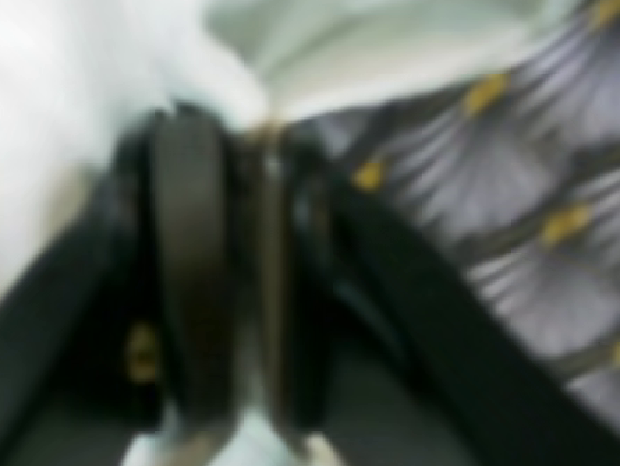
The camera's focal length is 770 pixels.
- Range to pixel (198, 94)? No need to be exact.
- Its depth is about 4in.
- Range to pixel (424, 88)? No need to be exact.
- Its depth is about 5in.
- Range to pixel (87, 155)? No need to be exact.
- Its depth is about 5in.
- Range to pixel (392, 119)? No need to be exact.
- Its depth is about 5in.
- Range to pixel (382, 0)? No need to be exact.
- Its depth is about 5in.
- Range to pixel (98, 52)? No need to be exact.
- Its depth is about 4in.
